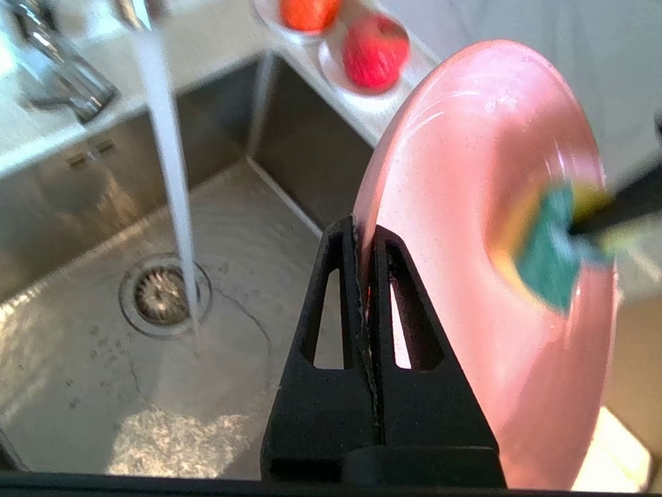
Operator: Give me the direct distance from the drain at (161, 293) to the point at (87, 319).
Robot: about 9.6 cm
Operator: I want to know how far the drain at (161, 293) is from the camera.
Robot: about 59.7 cm
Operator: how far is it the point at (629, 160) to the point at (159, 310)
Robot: about 58.3 cm
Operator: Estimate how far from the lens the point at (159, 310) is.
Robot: about 58.8 cm
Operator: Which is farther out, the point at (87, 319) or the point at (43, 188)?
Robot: the point at (87, 319)
